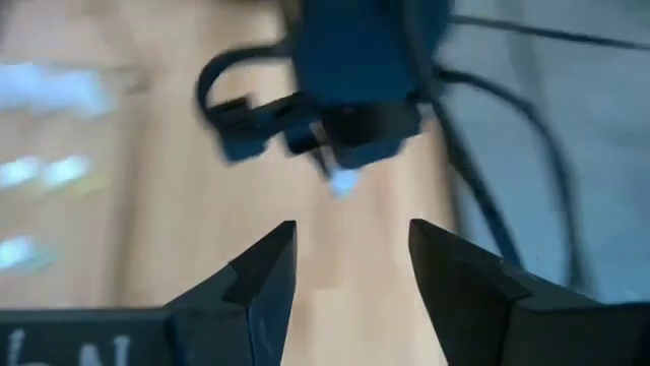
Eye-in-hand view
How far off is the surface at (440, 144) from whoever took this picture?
~613 mm.
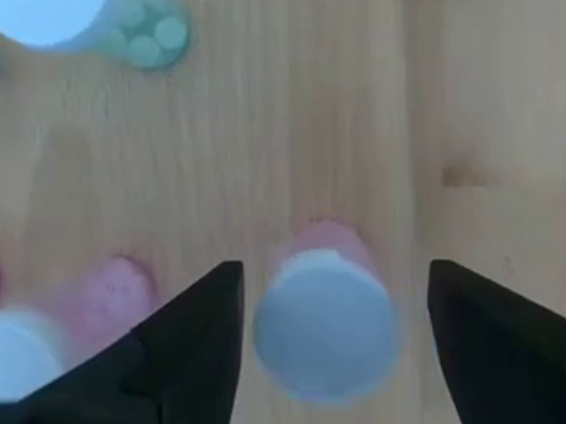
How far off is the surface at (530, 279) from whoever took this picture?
~197 mm.
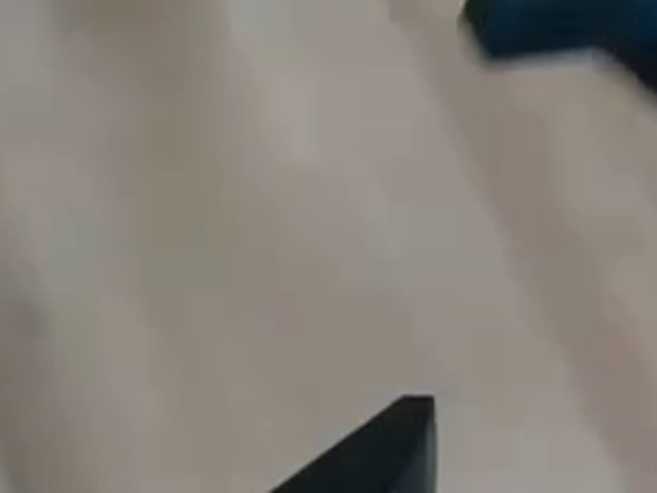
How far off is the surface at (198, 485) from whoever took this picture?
~427 mm.
